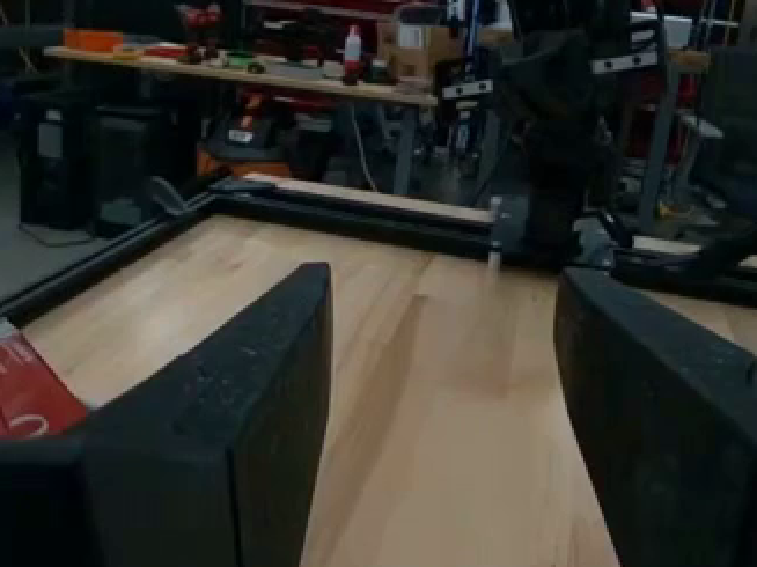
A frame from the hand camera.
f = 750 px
How far off is the red popcorn bag at (40, 406) from the hand's fingertips?
0.253 metres
